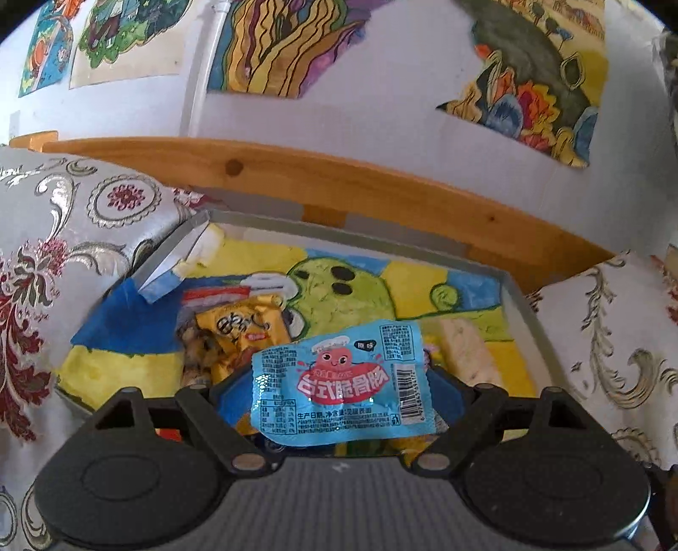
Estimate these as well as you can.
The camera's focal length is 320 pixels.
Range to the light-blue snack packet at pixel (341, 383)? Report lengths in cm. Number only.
14.4
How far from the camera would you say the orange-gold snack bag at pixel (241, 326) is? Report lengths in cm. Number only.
20.2
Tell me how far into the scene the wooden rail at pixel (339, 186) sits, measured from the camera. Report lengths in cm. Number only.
31.2
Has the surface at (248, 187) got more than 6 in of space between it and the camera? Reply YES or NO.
YES.
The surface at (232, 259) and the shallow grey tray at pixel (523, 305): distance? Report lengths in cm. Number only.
30.3
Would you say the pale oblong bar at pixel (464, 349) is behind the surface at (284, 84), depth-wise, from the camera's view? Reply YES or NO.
NO.
